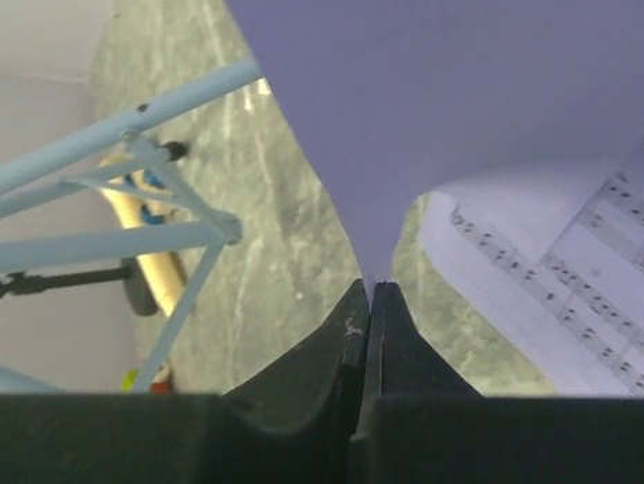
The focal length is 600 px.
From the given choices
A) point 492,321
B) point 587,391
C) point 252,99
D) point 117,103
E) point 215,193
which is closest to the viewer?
point 587,391

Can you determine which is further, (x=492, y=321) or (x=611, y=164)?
(x=492, y=321)

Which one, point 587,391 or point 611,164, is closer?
point 611,164

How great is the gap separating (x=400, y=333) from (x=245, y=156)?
42.0 cm

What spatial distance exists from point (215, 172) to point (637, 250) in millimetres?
422

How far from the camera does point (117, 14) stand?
2.588ft

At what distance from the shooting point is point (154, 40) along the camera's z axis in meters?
0.673

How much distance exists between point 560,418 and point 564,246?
23.3 centimetres

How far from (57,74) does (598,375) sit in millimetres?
951

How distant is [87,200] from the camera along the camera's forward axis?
950mm

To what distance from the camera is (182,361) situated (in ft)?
2.363

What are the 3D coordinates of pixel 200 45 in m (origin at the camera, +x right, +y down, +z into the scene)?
(-0.111, -0.182, 0.566)

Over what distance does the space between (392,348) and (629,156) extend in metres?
0.166

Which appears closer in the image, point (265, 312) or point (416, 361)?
point (416, 361)

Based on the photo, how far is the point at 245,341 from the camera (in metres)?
0.557

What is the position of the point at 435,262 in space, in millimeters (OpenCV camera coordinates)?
(61, 11, 319)

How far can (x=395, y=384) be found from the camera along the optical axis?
8.1cm

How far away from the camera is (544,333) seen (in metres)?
0.261

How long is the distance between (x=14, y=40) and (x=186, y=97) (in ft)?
2.247

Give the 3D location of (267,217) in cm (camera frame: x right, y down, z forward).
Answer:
(-4.1, -2.0, 48.6)

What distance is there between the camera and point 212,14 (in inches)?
20.95

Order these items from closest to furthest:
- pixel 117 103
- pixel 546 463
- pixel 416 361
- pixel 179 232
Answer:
pixel 546 463, pixel 416 361, pixel 179 232, pixel 117 103

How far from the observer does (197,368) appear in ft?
2.224
